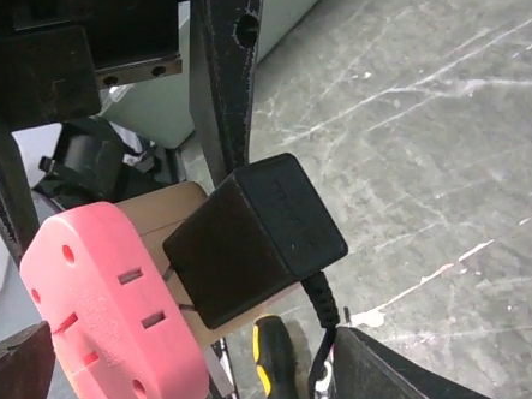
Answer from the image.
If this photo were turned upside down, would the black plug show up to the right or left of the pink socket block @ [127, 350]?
Left
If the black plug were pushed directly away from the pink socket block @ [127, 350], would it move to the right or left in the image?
Right
